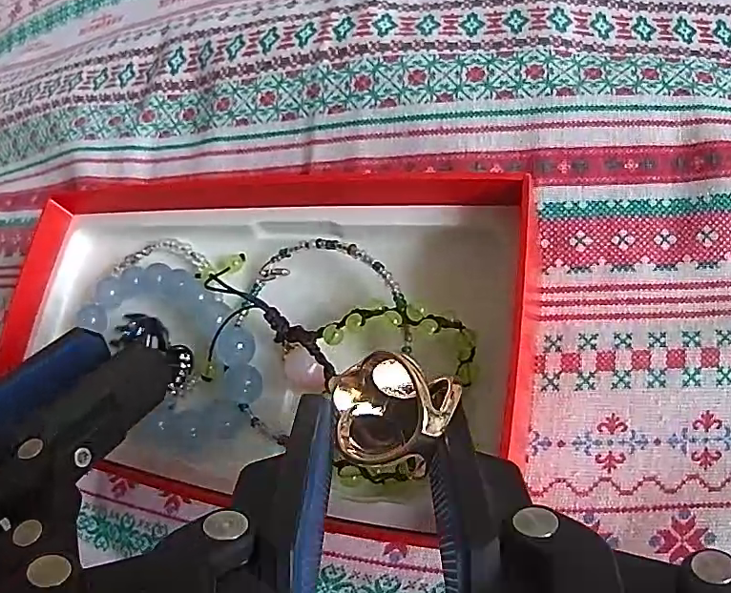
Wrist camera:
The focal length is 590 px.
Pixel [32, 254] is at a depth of 7.9 in.
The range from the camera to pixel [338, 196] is 6.7 in.
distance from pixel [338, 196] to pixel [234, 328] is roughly 2.0 in
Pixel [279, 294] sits 6.9 in from the camera.
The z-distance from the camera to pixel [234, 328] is 6.7 in.
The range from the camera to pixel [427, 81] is 8.4 in.
